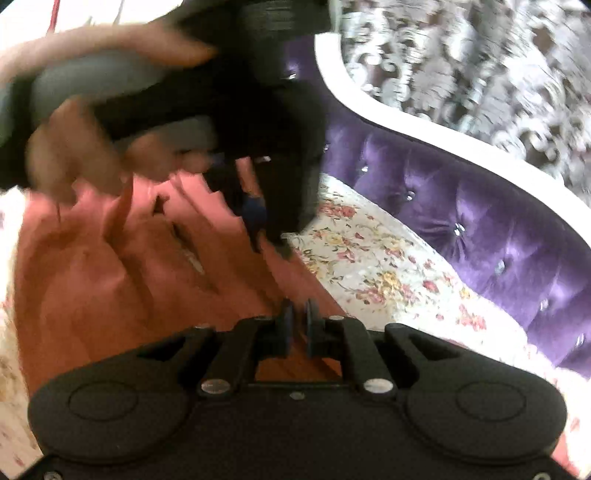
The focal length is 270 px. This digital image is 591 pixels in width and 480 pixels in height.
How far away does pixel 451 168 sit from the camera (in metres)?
0.359

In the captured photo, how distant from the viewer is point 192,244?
0.698 ft

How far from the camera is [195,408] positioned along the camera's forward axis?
0.155 feet

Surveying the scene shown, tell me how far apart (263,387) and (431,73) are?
0.540 metres

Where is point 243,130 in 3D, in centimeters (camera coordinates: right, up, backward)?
(-2.5, 5.0, -11.2)

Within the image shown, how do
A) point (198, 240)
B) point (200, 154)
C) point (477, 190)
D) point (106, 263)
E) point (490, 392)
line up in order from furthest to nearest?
1. point (477, 190)
2. point (198, 240)
3. point (106, 263)
4. point (200, 154)
5. point (490, 392)

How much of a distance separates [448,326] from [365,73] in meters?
0.502

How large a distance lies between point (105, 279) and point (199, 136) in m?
0.129

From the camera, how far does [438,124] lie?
0.405 meters

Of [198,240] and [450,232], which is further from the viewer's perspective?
[450,232]

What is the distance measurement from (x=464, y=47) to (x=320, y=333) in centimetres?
51.0

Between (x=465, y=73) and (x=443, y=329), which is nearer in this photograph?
(x=443, y=329)

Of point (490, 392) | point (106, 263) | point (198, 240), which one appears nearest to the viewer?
point (490, 392)

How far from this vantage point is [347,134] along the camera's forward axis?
0.476m

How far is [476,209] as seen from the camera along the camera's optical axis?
1.085 feet

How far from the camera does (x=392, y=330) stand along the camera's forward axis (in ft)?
0.276

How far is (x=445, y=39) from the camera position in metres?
0.337

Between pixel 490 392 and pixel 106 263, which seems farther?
pixel 106 263

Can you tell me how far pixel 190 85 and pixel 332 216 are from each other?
287 millimetres

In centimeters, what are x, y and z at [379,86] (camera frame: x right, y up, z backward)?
(16.7, 33.0, -49.3)

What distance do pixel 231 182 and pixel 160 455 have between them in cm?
17.2

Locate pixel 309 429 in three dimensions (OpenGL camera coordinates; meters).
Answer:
(0.002, -0.036, -0.044)

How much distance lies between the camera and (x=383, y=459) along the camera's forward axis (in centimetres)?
3.5
